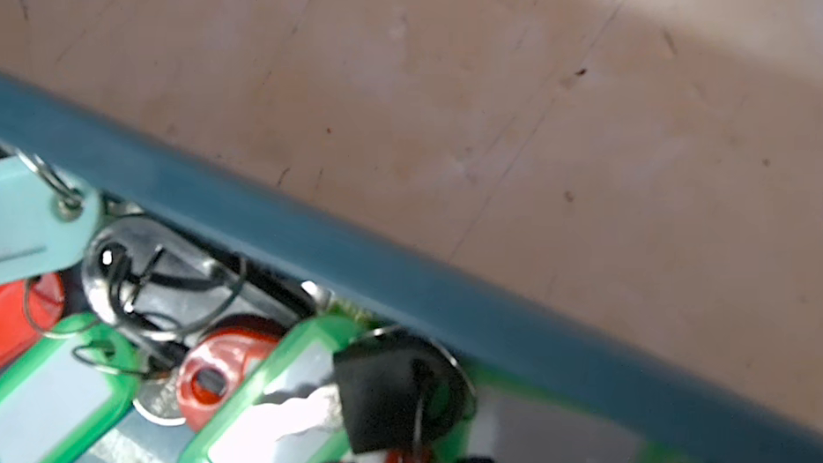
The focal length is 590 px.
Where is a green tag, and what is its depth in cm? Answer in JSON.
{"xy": [54, 402], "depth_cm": 11.8}
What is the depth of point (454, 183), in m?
0.119
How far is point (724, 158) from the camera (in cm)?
11.4
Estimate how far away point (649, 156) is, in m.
0.115
